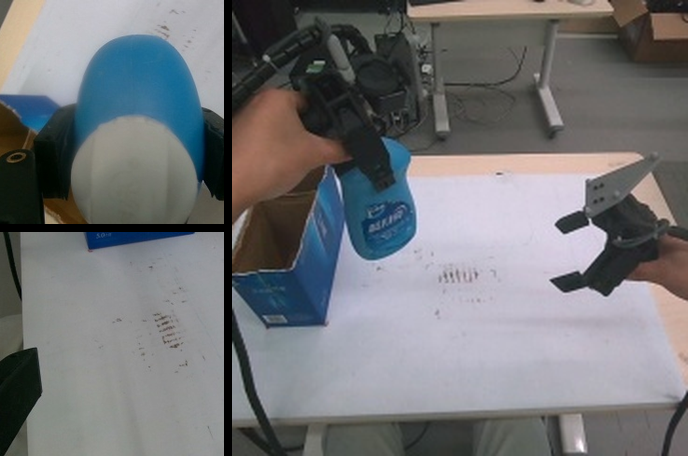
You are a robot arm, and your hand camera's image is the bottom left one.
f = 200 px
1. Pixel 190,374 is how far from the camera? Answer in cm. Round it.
30 centimeters
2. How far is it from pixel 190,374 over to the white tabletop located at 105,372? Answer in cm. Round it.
13 centimeters
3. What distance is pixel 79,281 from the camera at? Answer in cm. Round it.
39 centimeters
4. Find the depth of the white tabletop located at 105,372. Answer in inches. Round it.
12 inches
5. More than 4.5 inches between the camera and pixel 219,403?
yes
